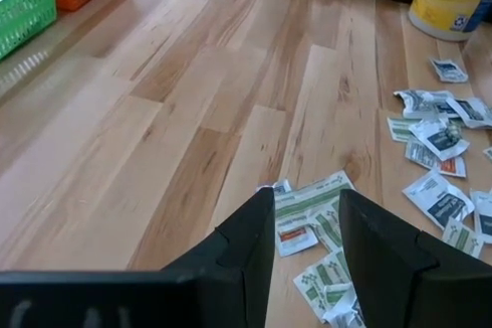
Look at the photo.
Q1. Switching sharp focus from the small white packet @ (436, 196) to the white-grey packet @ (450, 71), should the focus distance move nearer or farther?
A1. farther

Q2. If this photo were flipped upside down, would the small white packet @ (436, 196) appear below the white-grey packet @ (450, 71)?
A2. no

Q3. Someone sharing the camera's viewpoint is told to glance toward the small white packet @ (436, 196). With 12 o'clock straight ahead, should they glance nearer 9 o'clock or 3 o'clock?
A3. 3 o'clock

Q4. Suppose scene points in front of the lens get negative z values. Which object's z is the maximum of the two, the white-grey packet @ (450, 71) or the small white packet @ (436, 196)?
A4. the small white packet

